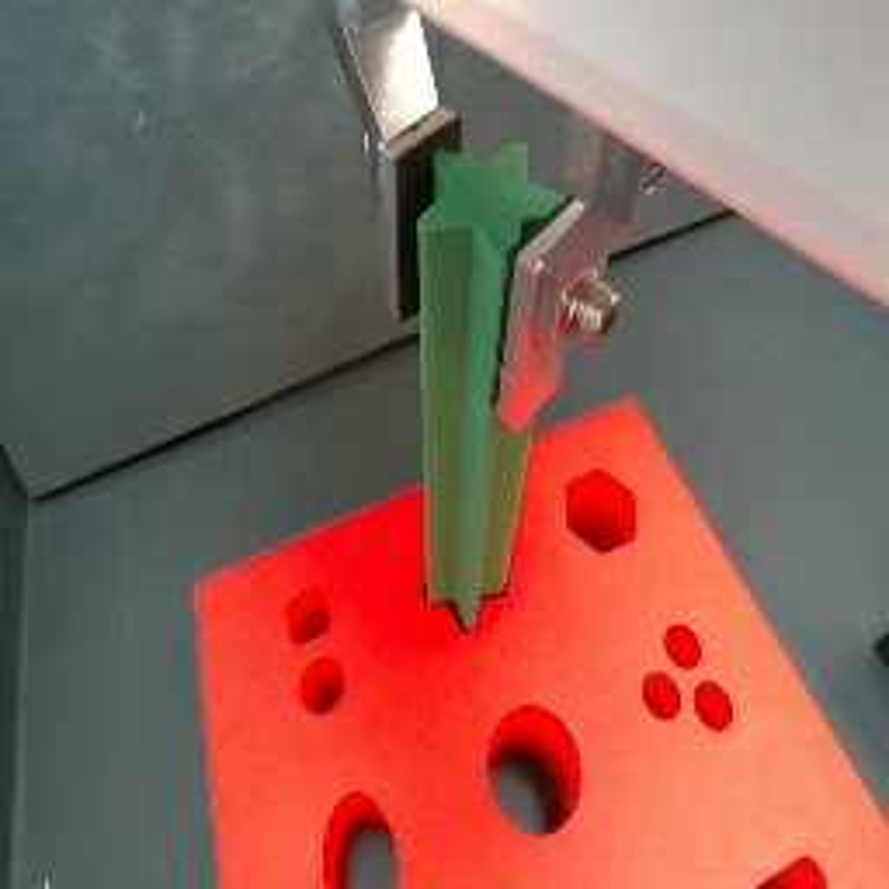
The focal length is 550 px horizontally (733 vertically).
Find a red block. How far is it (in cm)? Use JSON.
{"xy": [640, 748], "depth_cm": 21.0}
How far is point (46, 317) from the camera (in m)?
0.316
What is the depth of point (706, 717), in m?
0.228
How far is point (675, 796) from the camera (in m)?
0.202
